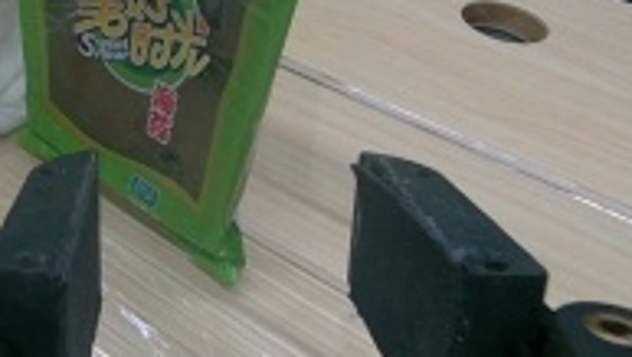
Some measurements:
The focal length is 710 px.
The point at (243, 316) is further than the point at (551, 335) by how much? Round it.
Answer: about 0.17 m
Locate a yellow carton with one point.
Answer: I can't answer that: there isn't a yellow carton in the photo.
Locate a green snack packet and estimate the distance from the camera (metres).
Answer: (168, 1), 0.21 m
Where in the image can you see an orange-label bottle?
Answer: I can't find the orange-label bottle in this picture.
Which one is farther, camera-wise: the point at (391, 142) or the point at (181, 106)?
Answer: the point at (391, 142)
